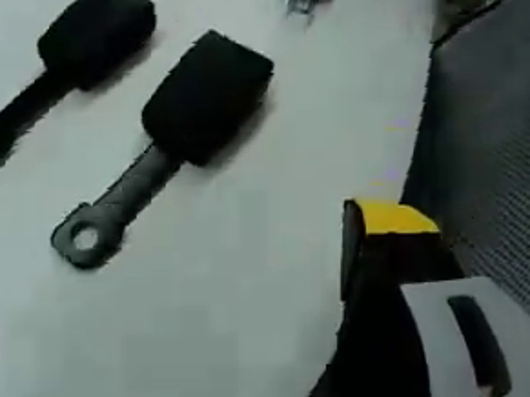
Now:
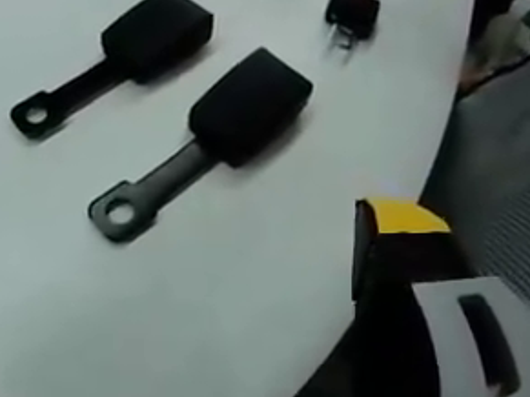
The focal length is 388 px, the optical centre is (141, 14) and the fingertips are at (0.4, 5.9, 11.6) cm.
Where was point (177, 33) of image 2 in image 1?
[118, 29]
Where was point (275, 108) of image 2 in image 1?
[235, 95]
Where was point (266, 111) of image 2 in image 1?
[226, 99]
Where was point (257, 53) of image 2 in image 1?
[207, 37]
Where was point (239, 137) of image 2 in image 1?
[200, 133]
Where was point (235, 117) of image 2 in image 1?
[193, 111]
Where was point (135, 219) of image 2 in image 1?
[101, 242]
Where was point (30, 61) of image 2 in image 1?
out of view
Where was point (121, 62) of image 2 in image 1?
[62, 71]
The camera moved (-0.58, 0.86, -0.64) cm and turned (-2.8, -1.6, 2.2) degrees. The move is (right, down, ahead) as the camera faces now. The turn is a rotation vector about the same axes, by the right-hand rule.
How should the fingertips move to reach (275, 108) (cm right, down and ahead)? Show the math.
Match in image 1: (235, 95)
Lens distortion: too large to triangulate
Depth ≈ 21.4 cm
Right of the camera ≈ 7.9 cm
Down from the camera ≈ 5.5 cm
From the fingertips = (right, down, depth) − fingertips = (7.9, 5.5, 21.4) − (0.4, 5.9, 11.6) = (7.5, -0.4, 9.8) cm
If I closed now, would that point be between the fingertips? no
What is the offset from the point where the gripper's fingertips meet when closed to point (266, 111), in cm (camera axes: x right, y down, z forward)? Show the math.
Match in image 1: (226, 99)
Lens distortion: too large to triangulate
Depth ≈ 21.3 cm
Right of the camera ≈ 7.3 cm
Down from the camera ≈ 5.7 cm
From the fingertips = (right, down, depth) − fingertips = (7.3, 5.7, 21.3) − (0.4, 5.9, 11.6) = (6.9, -0.2, 9.7) cm
If I closed now, would that point be between the fingertips? no
